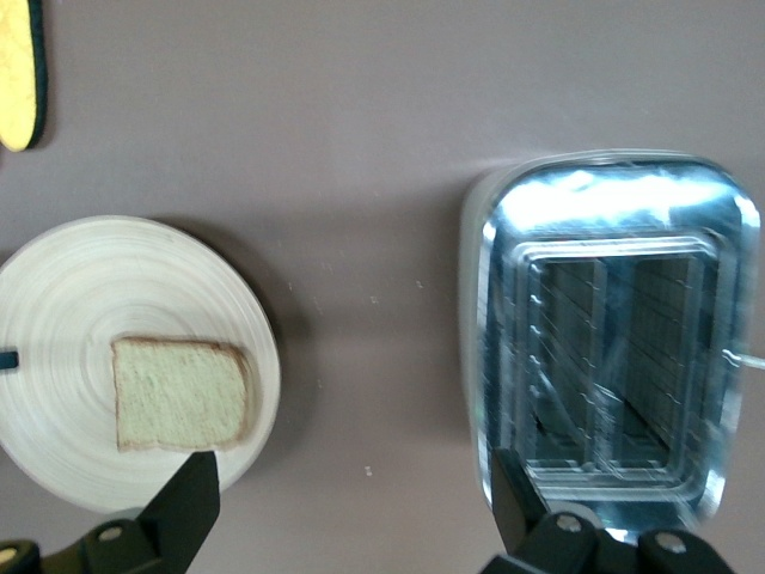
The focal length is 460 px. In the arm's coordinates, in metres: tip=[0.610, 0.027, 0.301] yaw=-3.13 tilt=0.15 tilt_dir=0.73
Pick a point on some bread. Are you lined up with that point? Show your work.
Bread: pixel (182, 389)
Going straight down, the gripper lands at: (406, 284)
Gap right in the picture ≈ -0.235 m
Gap up in the picture ≈ -0.113 m
Picture right, in the arm's axes = (cos(yaw), sin(yaw)) = (cos(-3.13), sin(-3.13)) = (-1.000, -0.012)
Picture up, in the arm's axes = (-sin(yaw), cos(yaw)) = (0.012, -1.000)
Move = gap right × picture right + gap up × picture up = -0.235 × (-1.000, -0.012) + (-0.113) × (0.012, -1.000) = (0.234, 0.116) m
New position = tip + move = (0.610, 0.027) + (0.234, 0.116) = (0.844, 0.143) m
Length of the move = √(0.234² + 0.116²) = 0.261 m
Lined up (within 0.02 m)? 0.261 ≥ 0.02, so no
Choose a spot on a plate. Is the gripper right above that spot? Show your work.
Plate: pixel (99, 280)
Going straight down, the gripper lands at: (406, 284)
Gap right in the picture ≈ -0.313 m
Gap up in the picture ≈ 0.004 m
Picture right, in the arm's axes = (cos(yaw), sin(yaw)) = (cos(-3.13), sin(-3.13)) = (-1.000, -0.012)
Picture up, in the arm's axes = (-sin(yaw), cos(yaw)) = (0.012, -1.000)
Move = gap right × picture right + gap up × picture up = -0.313 × (-1.000, -0.012) + 0.004 × (0.012, -1.000) = (0.313, 0.000) m
New position = tip + move = (0.610, 0.027) + (0.313, 0.000) = (0.923, 0.027) m
Length of the move = √(0.313² + 0.000²) = 0.313 m
Lined up (within 0.02 m)? 0.313 ≥ 0.02, so no
